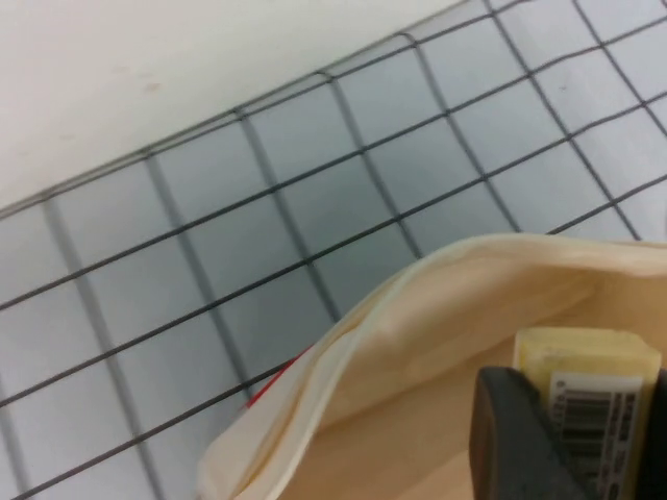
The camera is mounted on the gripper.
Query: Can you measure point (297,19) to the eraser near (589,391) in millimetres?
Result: Best guess: 237 mm.
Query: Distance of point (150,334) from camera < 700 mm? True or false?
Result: True
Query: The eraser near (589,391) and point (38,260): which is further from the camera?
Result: The farther one is point (38,260).
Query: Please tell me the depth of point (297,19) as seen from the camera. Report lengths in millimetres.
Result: Estimated at 295 mm.
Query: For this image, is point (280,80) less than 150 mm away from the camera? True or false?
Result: False
